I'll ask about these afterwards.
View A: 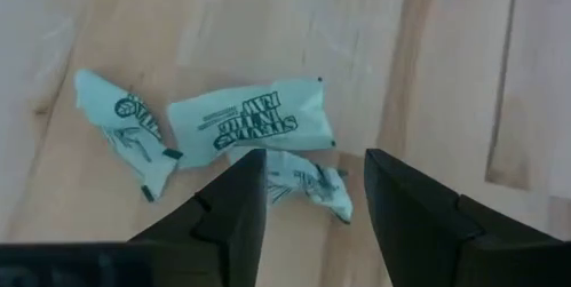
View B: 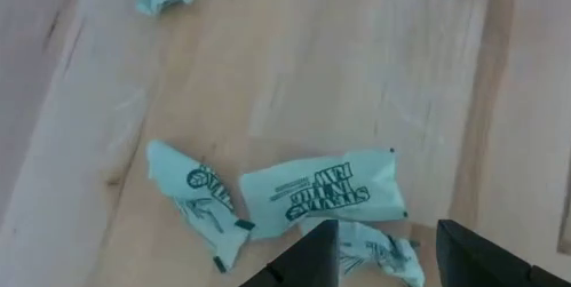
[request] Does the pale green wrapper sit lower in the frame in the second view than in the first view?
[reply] yes
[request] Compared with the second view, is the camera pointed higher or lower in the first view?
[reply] lower
